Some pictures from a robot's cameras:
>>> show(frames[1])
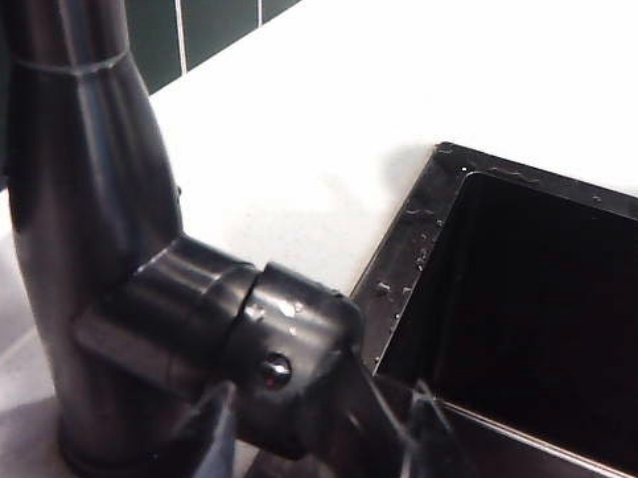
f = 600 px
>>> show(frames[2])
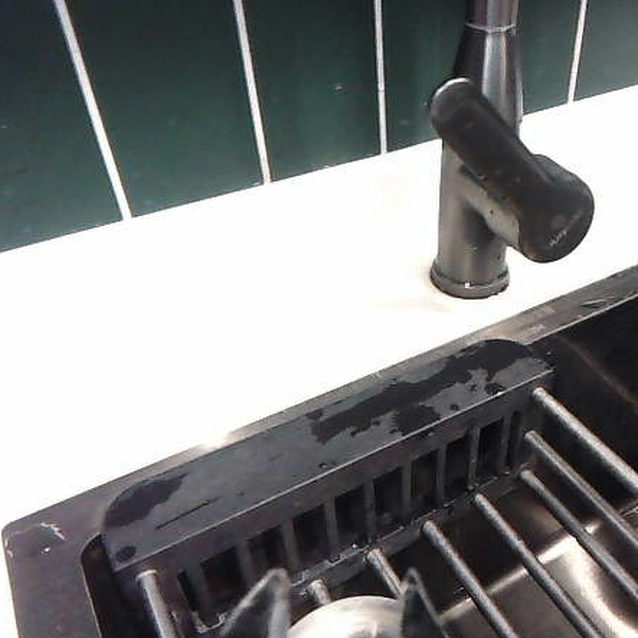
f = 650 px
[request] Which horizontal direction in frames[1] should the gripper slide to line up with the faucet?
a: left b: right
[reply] a
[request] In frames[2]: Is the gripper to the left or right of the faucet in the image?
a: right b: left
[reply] b
